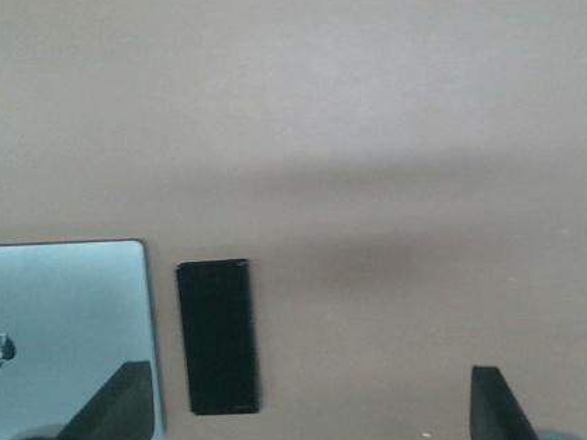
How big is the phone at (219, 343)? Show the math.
Real size ≈ 15.9 cm
Edge pixels: (211, 261), (226, 413)
Size in the image = √((226 − 211)² + (413 − 261)²) = 153 px
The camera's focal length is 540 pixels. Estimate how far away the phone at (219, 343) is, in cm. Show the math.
Depth = focal length × real size ÷ size in the image = 540 × 15.9 ÷ 153 = 56.1 cm
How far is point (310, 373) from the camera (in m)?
0.546
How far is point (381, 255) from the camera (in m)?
0.531
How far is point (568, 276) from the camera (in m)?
0.530
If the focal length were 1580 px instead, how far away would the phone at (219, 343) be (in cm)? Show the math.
Depth = focal length × real size ÷ size in the image = 1580 × 15.9 ÷ 153 = 164.2 cm
